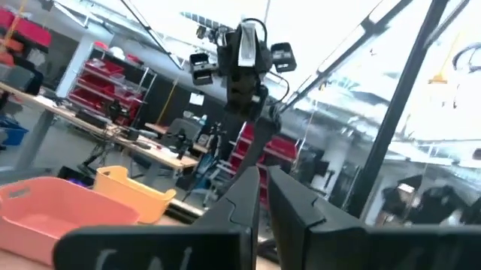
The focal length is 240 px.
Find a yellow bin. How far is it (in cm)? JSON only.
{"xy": [116, 186], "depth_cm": 61.8}
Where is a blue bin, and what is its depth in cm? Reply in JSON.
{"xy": [16, 131], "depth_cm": 282.9}
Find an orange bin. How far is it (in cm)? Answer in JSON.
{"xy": [49, 206], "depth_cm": 47.5}
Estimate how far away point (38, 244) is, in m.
0.36
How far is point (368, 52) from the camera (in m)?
3.37
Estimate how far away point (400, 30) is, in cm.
292.6
